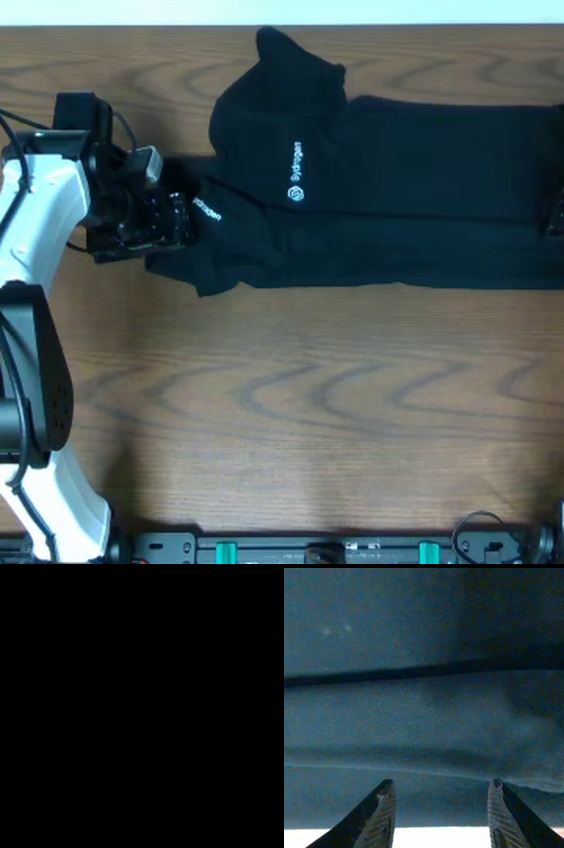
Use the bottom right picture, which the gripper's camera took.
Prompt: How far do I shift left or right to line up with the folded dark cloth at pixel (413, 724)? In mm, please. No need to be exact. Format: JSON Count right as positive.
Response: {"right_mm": -15}

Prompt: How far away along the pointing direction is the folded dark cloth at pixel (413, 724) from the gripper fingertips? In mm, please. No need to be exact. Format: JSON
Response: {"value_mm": 50}

